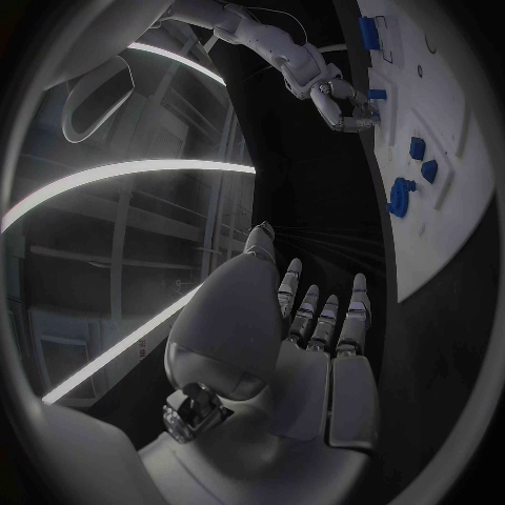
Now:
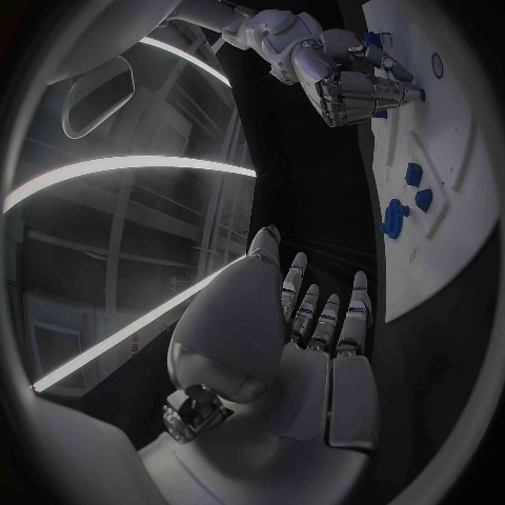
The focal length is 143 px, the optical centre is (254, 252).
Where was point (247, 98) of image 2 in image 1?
[243, 94]
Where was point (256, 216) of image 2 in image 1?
[256, 213]
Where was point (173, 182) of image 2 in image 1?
[172, 185]
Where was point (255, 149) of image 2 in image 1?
[253, 145]
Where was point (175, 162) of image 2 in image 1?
[173, 165]
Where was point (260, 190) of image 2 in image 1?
[260, 187]
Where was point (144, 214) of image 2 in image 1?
[145, 219]
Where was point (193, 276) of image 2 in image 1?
[197, 277]
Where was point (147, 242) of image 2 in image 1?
[150, 247]
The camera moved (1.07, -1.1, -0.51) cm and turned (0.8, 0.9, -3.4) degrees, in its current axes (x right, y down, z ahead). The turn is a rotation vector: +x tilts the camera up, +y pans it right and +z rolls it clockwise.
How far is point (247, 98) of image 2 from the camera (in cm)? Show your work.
Match in image 1: (243, 94)
Lens distortion: too large to triangulate
Depth by eye: about 101.9 cm
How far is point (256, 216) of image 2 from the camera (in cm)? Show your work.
Match in image 1: (256, 213)
Lens distortion: too large to triangulate
Depth by eye: about 168.0 cm
